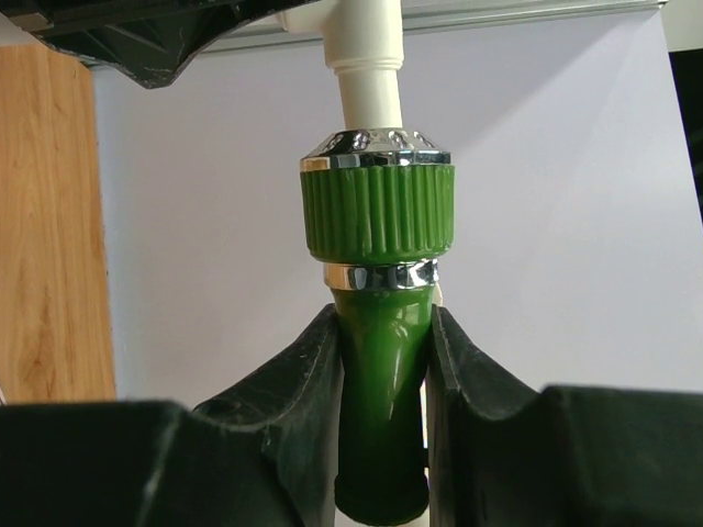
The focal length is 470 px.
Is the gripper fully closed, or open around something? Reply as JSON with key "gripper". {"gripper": "open around something"}
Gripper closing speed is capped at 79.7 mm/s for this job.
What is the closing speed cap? 79.7 mm/s
Work out whether the spot at pixel (164, 139) or the spot at pixel (441, 356) is the more distant one. The spot at pixel (164, 139)
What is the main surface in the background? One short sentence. It is a smooth, plain white panel with wood-grain beside it.
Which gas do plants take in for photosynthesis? Carbon dioxide
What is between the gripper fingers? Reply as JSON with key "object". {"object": "green fitting with shiny silver bands"}
